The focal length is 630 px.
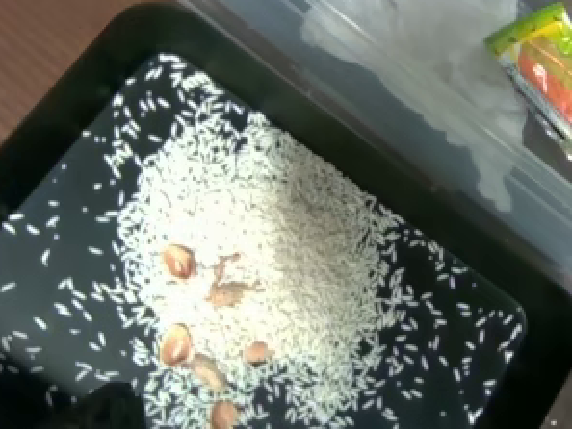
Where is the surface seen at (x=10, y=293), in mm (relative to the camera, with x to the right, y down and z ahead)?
(-122, 35, 308)

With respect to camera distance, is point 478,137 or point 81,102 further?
point 81,102

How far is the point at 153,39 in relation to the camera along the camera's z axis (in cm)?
31.7

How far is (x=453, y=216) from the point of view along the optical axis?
32.8 cm

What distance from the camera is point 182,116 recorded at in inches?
12.75

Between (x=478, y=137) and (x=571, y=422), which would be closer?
(x=478, y=137)

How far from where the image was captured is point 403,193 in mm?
329

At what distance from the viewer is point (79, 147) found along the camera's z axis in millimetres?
317

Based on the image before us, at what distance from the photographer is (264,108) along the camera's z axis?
1.074 ft

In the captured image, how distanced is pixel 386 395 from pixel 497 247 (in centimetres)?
9.8

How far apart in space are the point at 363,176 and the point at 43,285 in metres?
0.161

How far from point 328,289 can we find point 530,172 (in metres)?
0.121

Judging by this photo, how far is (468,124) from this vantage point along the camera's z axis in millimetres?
257

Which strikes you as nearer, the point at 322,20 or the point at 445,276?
the point at 322,20

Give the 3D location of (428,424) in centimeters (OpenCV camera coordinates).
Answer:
(7.5, 11.0, 32.2)

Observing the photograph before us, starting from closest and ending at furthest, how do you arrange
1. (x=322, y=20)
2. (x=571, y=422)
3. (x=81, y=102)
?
(x=322, y=20)
(x=81, y=102)
(x=571, y=422)

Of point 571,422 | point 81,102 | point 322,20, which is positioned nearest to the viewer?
point 322,20

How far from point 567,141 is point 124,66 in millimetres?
240

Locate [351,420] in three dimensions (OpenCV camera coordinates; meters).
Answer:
(0.034, 0.104, 0.318)

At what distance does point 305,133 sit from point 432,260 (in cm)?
9.6

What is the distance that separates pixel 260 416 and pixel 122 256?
4.00 inches

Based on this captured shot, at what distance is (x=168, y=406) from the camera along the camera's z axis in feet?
1.015

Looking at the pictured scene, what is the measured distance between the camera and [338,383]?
0.319 meters
